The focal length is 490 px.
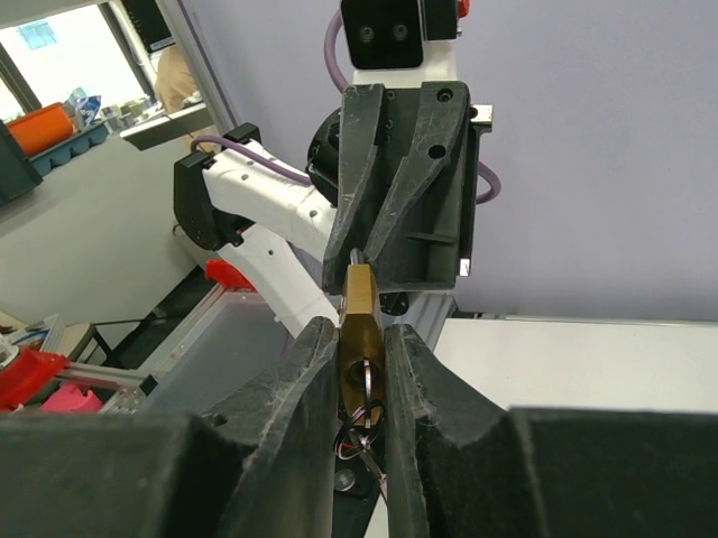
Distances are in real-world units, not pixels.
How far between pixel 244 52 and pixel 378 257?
2.108ft

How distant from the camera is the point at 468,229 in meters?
0.246

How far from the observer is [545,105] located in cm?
59.5

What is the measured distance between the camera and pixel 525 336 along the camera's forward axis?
728mm

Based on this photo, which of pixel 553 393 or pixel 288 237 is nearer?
pixel 288 237

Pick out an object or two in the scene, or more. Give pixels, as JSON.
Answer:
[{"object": "ring", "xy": [367, 391]}]

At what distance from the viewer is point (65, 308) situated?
7.198 feet

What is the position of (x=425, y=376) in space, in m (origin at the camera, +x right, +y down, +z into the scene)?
(0.013, 0.021, 0.093)

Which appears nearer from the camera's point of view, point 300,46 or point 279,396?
point 279,396

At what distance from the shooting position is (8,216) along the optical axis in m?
2.015

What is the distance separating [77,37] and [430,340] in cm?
275.1

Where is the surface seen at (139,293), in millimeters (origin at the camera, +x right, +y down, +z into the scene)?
(-1131, 125, 2523)

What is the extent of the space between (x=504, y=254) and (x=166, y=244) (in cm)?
231.3

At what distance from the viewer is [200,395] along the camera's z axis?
2.789 ft

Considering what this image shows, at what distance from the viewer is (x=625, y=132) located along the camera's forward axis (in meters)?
0.576

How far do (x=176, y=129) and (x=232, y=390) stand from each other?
55.2 centimetres

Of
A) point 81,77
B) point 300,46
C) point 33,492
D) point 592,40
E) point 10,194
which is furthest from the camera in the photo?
point 81,77

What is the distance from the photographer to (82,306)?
2.262 meters
